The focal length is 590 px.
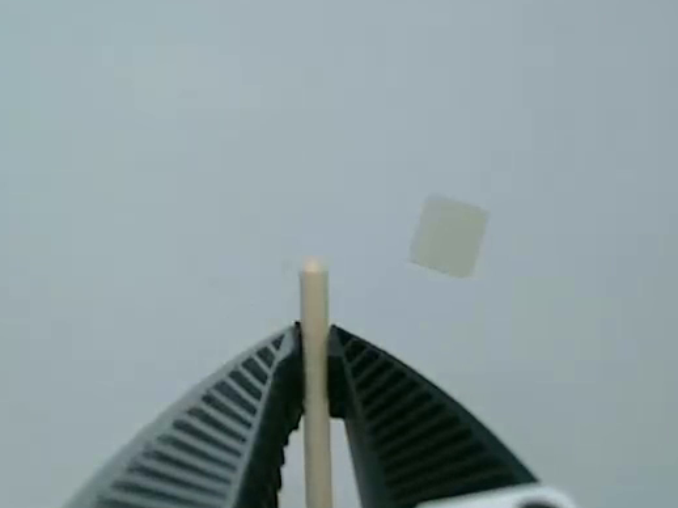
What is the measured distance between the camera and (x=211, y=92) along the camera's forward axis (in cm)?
39.1

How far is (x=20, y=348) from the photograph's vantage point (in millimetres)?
405

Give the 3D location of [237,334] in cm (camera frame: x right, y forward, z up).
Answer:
(-7.1, 42.4, -5.7)

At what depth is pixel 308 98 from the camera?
0.40 m

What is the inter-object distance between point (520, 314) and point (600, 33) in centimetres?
21.1

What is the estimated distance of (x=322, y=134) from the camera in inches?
16.03

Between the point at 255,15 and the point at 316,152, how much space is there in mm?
97

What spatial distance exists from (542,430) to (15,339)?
394 mm

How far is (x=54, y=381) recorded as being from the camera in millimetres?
416

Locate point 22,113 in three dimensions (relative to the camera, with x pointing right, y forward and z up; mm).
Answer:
(-197, 375, 88)

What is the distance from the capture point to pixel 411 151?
41.7cm

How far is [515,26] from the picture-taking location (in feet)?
1.33

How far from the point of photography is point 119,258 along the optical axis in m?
0.40

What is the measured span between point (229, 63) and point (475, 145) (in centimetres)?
17.9
